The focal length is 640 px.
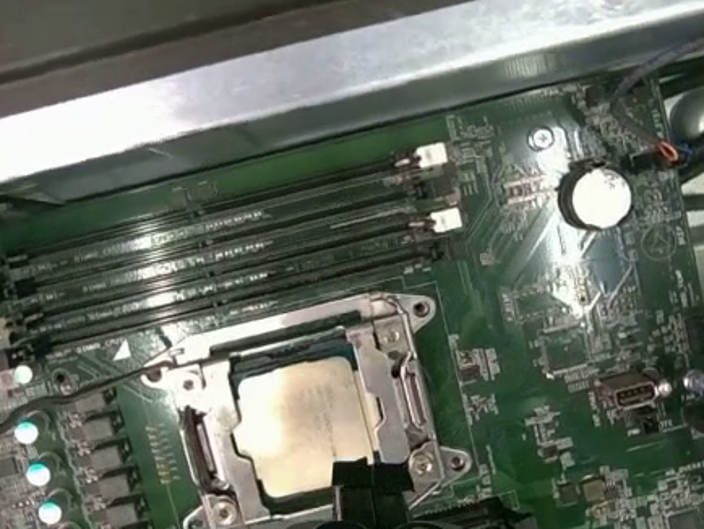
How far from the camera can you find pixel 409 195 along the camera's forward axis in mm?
214

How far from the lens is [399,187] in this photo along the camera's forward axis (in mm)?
215

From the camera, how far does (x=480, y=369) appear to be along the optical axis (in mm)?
228

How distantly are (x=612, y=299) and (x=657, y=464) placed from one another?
6.3cm

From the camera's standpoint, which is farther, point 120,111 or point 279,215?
point 279,215

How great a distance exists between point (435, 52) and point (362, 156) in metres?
0.148

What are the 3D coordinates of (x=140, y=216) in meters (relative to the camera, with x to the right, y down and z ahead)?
(-0.072, -0.016, 0.215)

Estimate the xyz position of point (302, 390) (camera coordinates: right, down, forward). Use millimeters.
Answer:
(-17, 42, 217)

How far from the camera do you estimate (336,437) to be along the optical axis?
0.720 ft

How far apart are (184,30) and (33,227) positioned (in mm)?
175

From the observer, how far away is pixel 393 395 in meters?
0.220

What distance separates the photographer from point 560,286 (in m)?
0.226

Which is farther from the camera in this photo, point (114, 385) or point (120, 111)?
point (114, 385)

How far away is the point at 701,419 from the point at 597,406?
35 millimetres

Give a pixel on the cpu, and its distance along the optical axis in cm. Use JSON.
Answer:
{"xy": [300, 424], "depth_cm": 21.8}

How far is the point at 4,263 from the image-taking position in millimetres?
208

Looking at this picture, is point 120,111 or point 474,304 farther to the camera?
point 474,304

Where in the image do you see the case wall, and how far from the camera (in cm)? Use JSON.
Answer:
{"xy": [300, 57], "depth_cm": 6.7}

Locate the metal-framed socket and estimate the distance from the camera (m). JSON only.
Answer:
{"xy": [407, 406], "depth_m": 0.222}

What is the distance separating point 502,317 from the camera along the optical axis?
0.742ft
